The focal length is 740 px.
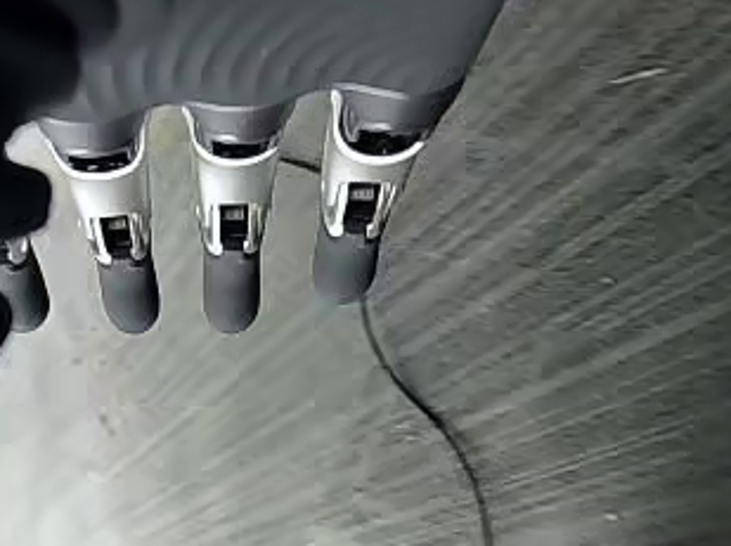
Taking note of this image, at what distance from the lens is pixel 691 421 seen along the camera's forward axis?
0.575 metres

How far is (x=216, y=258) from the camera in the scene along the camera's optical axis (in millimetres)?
197

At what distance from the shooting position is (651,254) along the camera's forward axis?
1.925 ft

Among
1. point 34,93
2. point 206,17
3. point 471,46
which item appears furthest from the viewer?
point 471,46

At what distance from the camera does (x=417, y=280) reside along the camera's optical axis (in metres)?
0.705

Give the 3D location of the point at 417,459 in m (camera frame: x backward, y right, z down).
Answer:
(-0.725, 0.051, 0.179)

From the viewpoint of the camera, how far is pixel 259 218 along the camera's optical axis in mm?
190

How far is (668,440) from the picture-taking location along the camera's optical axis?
58.5 cm

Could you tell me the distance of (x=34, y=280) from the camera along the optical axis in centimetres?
17.4

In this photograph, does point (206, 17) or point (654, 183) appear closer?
point (206, 17)

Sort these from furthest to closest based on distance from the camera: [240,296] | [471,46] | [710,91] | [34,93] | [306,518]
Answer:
[306,518], [710,91], [240,296], [471,46], [34,93]

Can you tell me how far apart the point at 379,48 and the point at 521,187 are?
21.39 inches

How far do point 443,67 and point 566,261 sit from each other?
1.715 feet

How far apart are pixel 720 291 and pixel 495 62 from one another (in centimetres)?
23.3

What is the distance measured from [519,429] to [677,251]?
0.596ft

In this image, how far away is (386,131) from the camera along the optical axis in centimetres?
15.4

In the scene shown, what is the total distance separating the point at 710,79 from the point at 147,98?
0.534 metres

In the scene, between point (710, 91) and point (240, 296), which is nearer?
point (240, 296)

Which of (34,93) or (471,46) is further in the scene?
(471,46)

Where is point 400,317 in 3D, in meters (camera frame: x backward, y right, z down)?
(-0.721, 0.032, 0.043)

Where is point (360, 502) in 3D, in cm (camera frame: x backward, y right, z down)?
(-77.2, -0.2, 23.9)

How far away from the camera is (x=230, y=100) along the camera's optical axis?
0.360 feet

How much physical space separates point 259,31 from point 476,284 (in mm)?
588
